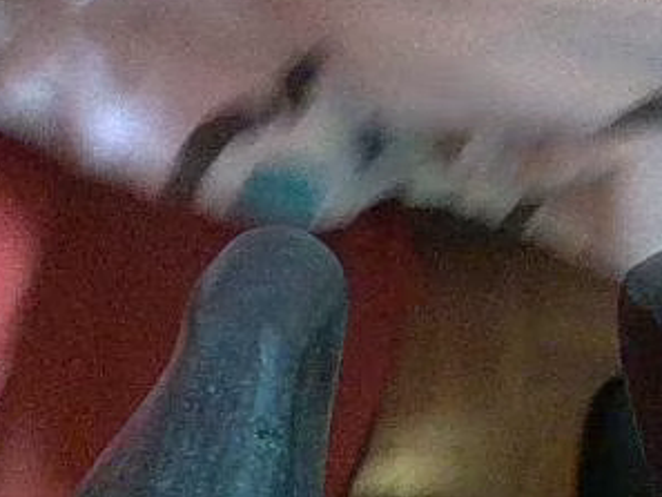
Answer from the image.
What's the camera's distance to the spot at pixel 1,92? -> 24.9 cm
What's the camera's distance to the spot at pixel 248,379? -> 7.0 cm
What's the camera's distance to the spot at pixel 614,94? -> 22.5 cm
